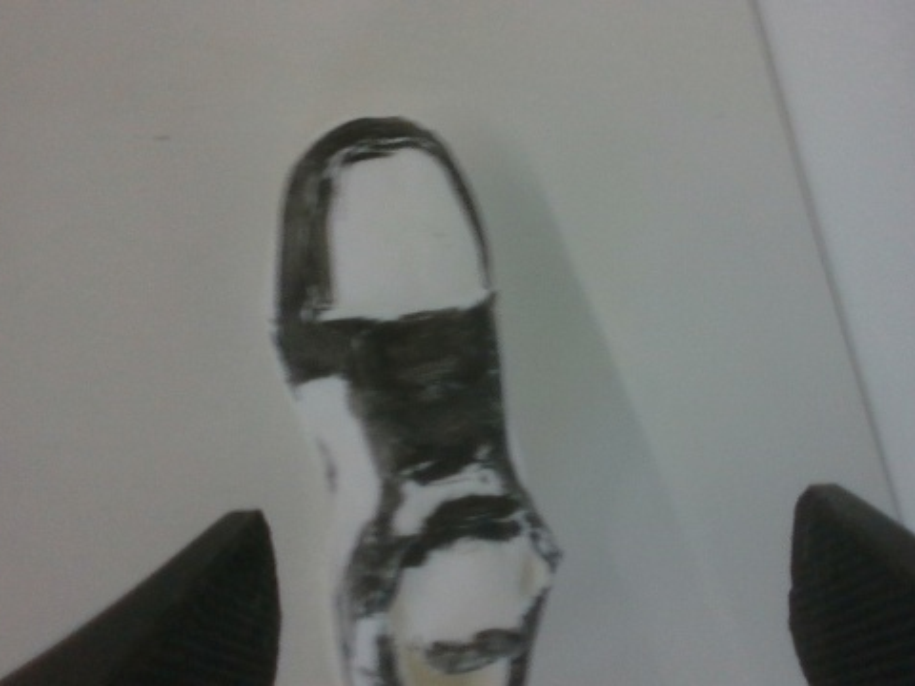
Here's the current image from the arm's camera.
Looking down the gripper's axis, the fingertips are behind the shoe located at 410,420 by 0.071 m.
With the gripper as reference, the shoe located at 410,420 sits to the left.
